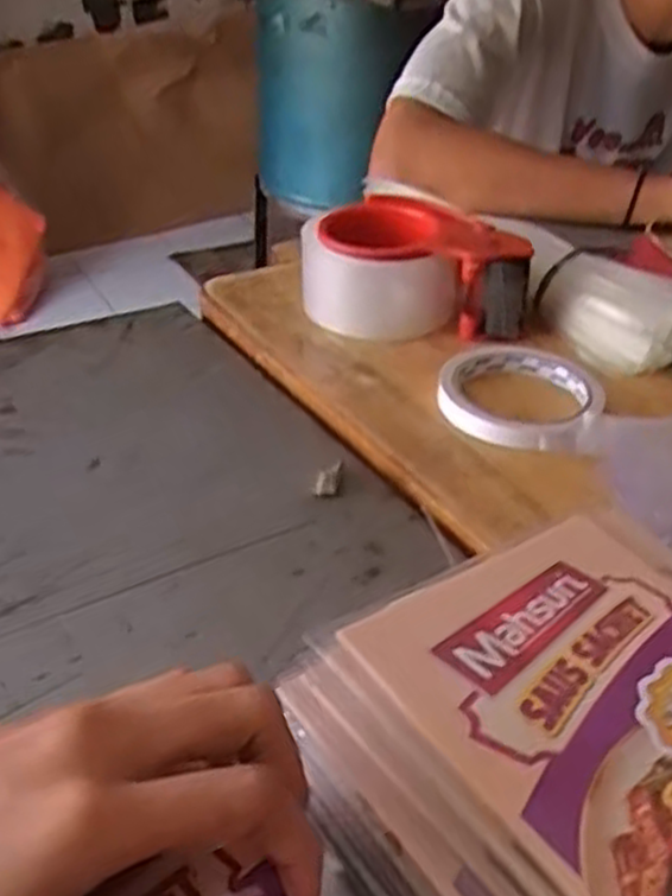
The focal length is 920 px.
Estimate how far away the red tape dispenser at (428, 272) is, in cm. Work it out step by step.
Edge pixels: (301, 266), (529, 266)
Actual span ≈ 14.9 cm
Span in pixels = 529 - 301 = 228 px
Depth = focal length · actual span / span in pixels = 920 · 14.9 / 228 = 60.1 cm
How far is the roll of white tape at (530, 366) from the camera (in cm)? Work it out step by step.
Edge pixels: (437, 385), (603, 409)
Actual span ≈ 9.8 cm
Span in pixels = √((603 - 437)² + (409 - 385)²) = 168 px
Depth = focal length · actual span / span in pixels = 920 · 9.8 / 168 = 53.7 cm
